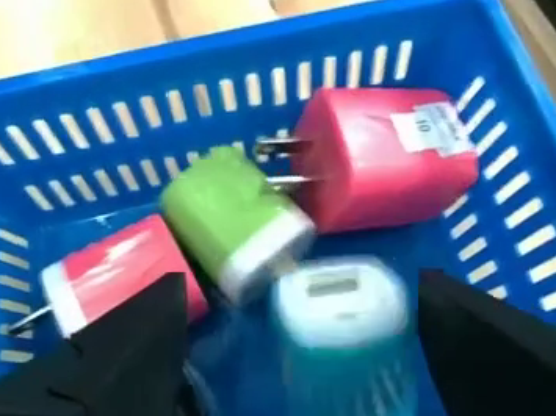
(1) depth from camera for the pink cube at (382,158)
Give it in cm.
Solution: 12.8
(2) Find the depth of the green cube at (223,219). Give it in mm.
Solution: 135
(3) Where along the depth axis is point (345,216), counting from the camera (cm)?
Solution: 13.6
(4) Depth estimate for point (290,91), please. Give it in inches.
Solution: 5.5
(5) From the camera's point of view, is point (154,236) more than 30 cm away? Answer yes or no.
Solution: no
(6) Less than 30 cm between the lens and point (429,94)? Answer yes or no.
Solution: yes
